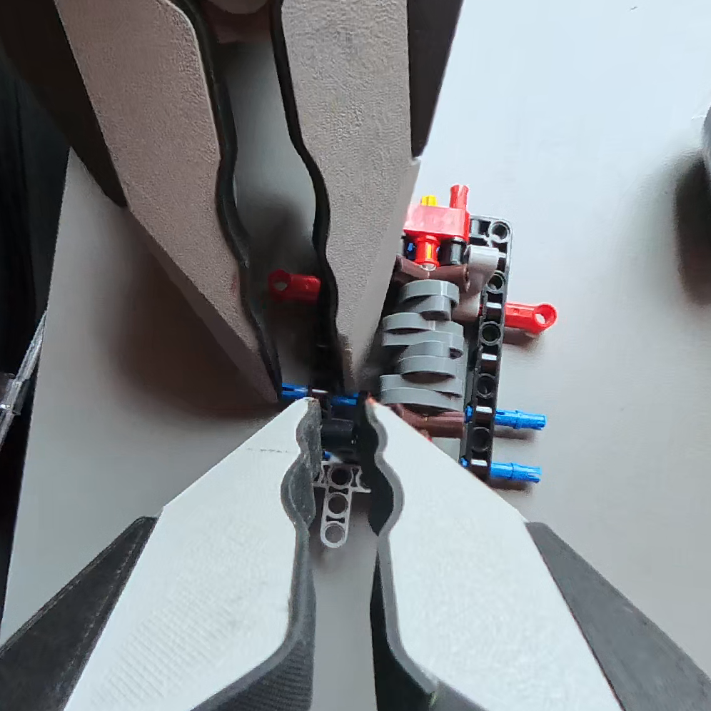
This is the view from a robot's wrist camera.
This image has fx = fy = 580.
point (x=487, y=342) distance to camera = 17.3 centimetres
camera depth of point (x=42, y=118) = 31.9 centimetres
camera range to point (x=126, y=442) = 16.9 centimetres
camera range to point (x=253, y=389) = 17.7 centimetres
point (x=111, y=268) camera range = 18.6 centimetres
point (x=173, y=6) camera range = 12.4 centimetres
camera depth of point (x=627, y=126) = 21.3 centimetres
